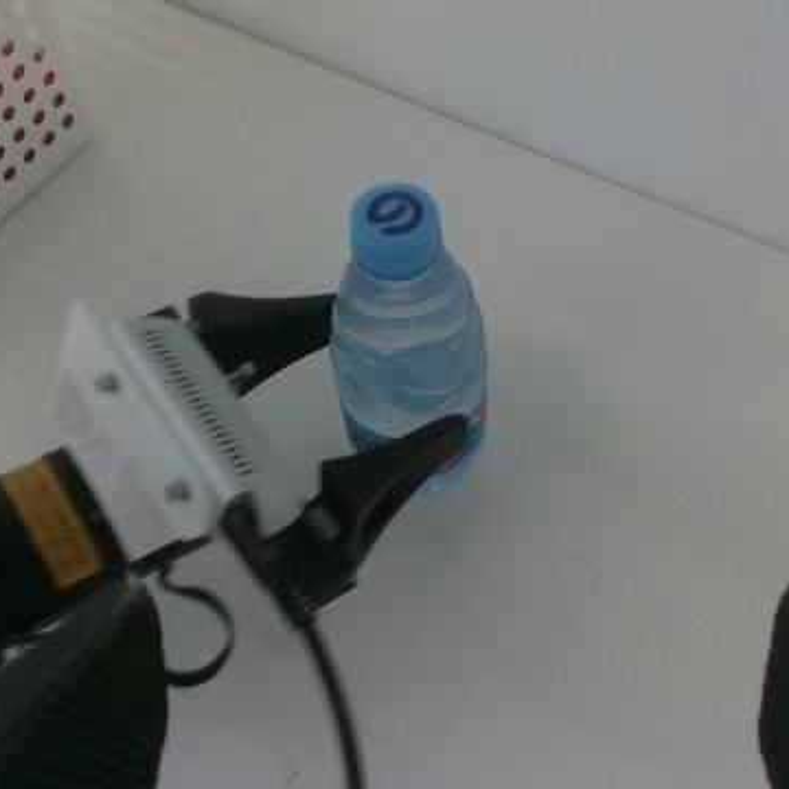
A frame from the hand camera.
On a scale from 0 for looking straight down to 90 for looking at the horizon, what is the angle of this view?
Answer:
32°
